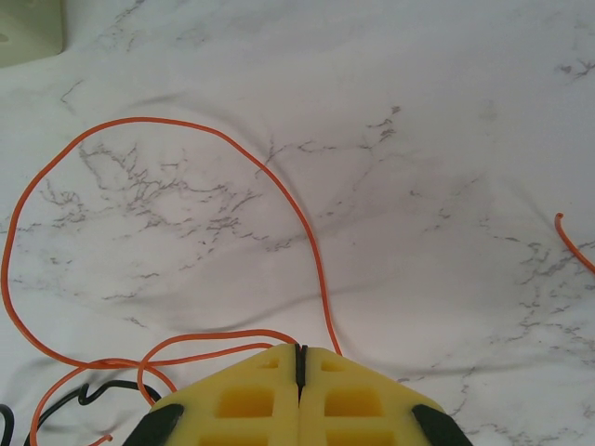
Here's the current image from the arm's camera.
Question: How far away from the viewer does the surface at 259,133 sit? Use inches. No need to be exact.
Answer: 6 inches.

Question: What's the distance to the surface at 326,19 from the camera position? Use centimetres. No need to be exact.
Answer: 16 centimetres.

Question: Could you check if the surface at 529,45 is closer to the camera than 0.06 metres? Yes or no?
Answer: No.

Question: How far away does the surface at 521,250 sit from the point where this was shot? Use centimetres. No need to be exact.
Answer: 14 centimetres.

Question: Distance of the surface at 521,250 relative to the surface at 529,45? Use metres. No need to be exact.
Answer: 0.08 metres.

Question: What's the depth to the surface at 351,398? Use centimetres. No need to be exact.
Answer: 7 centimetres.

